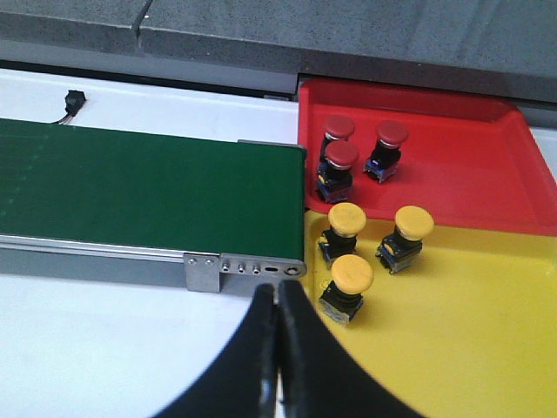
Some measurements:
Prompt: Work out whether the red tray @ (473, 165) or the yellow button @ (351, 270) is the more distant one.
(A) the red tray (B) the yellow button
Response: A

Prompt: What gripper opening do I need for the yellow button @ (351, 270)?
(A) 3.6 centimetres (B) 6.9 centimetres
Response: A

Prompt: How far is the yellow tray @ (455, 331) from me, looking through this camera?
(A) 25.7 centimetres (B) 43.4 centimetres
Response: B

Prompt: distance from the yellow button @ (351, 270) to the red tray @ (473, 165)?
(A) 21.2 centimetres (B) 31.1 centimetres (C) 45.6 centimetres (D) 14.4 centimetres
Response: B

